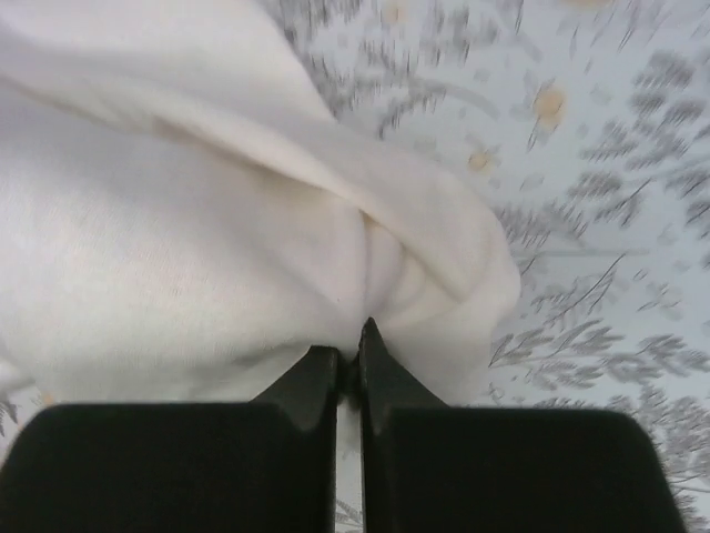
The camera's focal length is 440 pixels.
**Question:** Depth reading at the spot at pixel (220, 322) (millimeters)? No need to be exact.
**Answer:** The spot at pixel (220, 322) sits about 126 mm away.

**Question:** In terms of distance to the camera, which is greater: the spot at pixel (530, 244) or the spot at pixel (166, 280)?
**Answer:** It's the spot at pixel (530, 244).

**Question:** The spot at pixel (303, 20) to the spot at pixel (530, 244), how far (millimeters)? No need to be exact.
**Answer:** Straight line: 173 mm.

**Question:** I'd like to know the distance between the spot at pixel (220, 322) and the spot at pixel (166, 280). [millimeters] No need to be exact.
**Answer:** Roughly 20 mm.

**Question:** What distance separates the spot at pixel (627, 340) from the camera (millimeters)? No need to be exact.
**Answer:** 220 mm from the camera.

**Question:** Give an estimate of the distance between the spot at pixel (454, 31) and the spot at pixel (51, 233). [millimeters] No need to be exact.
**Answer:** About 202 mm apart.

